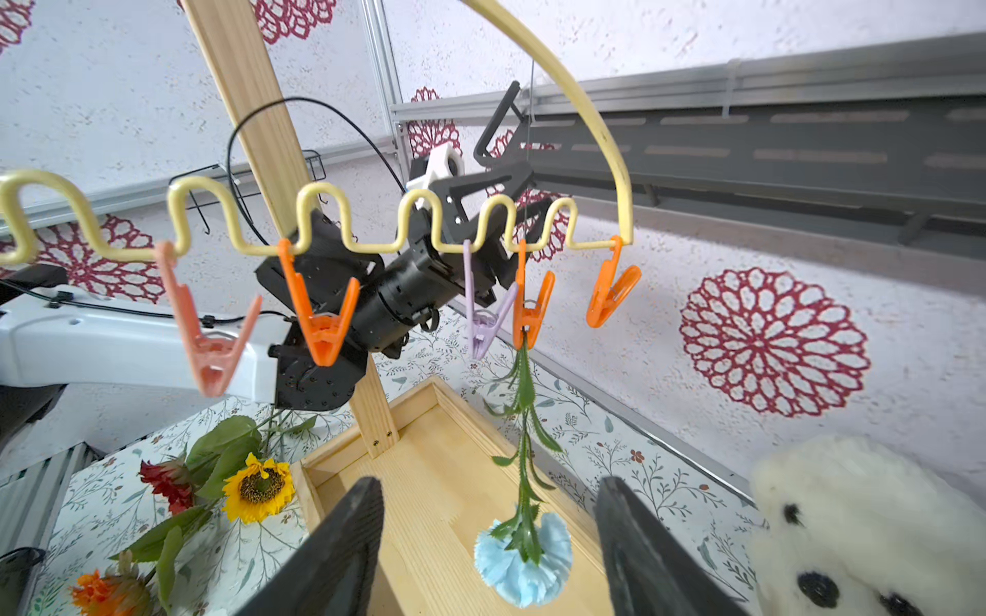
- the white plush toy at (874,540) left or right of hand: right
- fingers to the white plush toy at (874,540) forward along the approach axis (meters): 0.06
